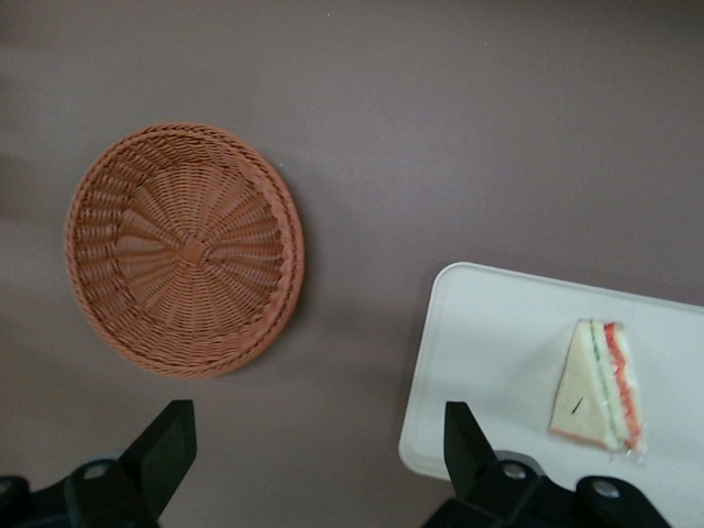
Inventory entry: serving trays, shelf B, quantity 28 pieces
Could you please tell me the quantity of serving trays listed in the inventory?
28 pieces
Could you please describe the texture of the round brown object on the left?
It has a woven texture, with strands radiating out from the centre.
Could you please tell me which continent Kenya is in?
Kenya is in Africa.
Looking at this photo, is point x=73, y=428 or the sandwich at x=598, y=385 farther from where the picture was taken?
point x=73, y=428
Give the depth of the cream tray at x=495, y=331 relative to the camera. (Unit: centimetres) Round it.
51 centimeters
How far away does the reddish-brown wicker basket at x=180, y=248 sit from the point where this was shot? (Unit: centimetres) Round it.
53 centimeters
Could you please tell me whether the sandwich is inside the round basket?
No, the sandwich is on the white tray.
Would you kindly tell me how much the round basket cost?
I'm sorry, but the photo can't show how much the basket cost.
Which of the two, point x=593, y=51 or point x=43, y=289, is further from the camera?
point x=43, y=289
